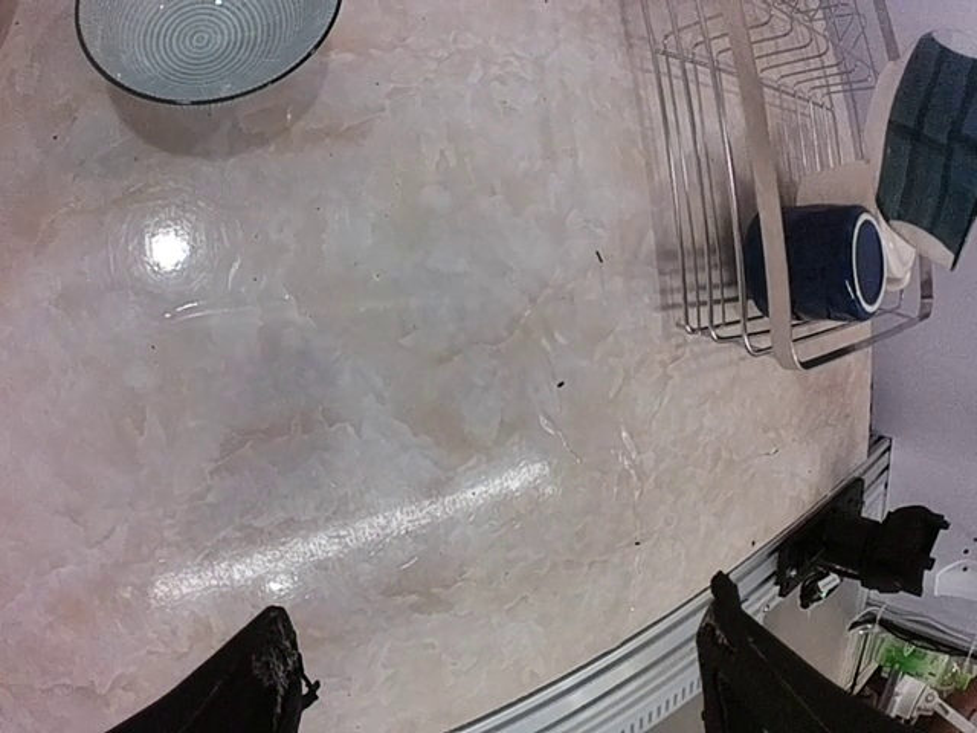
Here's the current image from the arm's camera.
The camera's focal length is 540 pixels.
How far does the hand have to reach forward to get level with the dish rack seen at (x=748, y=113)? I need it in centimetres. 20.9 centimetres
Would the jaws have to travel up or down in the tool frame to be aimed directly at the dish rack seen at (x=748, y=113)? Up
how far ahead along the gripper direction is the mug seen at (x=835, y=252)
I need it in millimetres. 239 millimetres
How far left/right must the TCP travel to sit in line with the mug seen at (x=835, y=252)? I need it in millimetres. 227 millimetres to the right
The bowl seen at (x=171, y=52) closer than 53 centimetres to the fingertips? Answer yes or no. Yes
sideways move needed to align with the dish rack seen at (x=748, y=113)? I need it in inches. 5.3 inches to the right
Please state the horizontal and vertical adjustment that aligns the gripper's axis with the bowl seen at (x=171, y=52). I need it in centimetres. 14.7 centimetres to the left and 13.4 centimetres up
